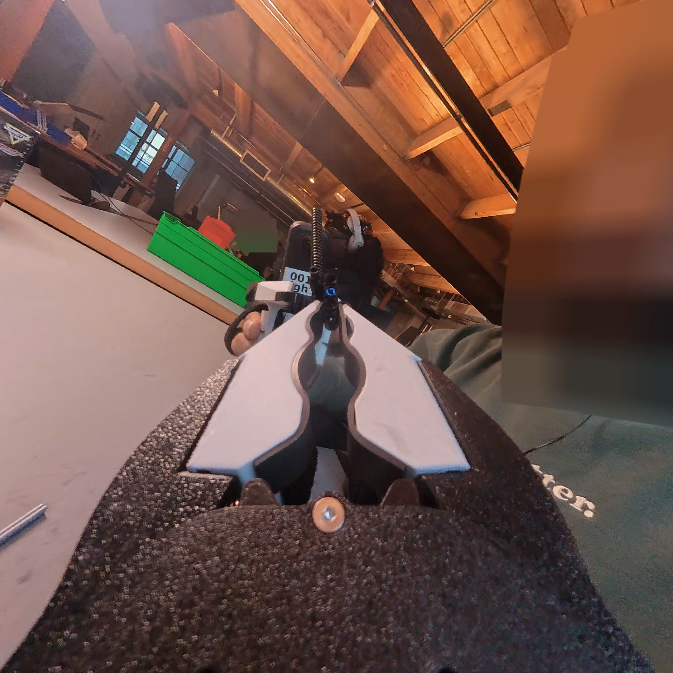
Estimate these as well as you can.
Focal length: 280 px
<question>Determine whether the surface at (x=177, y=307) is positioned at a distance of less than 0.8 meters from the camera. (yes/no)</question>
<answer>Yes.</answer>
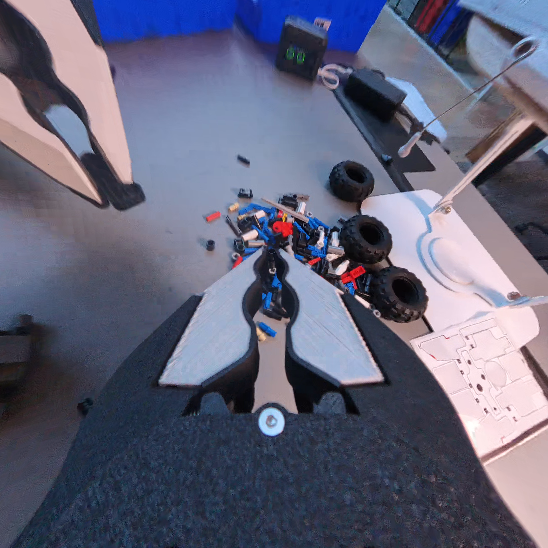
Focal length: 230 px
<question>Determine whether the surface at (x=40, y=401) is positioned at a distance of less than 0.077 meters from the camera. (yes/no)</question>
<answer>No.</answer>
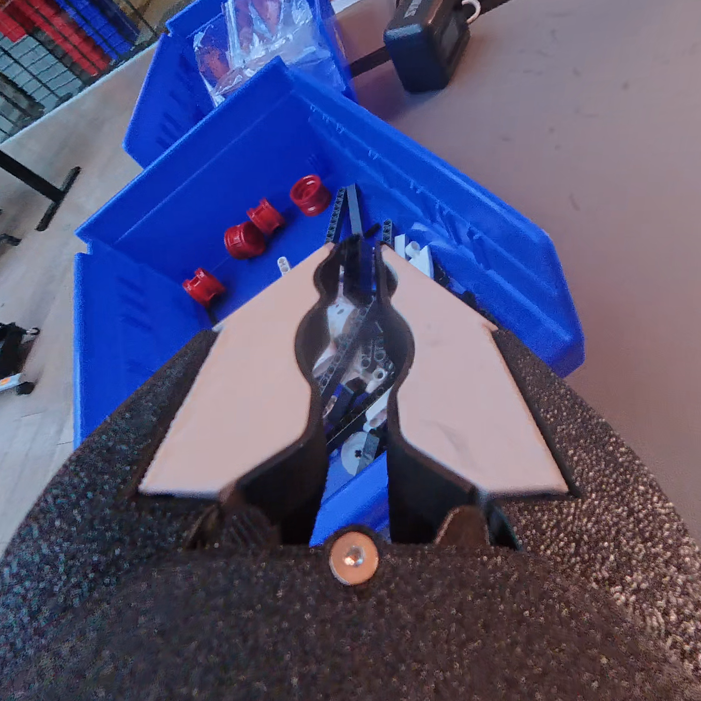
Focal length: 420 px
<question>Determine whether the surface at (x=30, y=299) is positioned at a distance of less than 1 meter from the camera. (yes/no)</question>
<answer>No.</answer>
